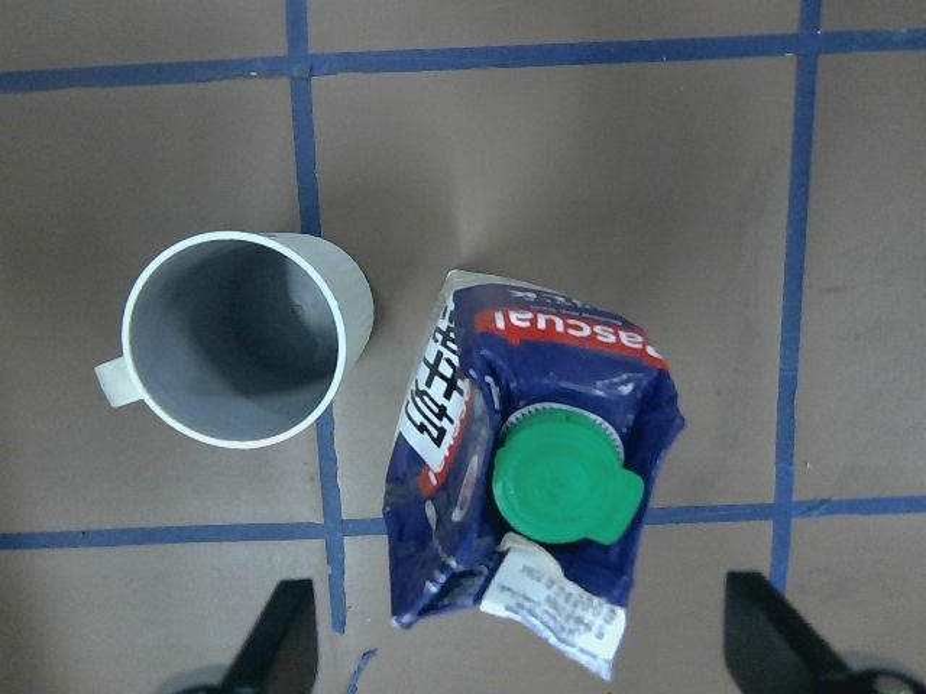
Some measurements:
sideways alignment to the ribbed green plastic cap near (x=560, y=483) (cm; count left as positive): -1.0
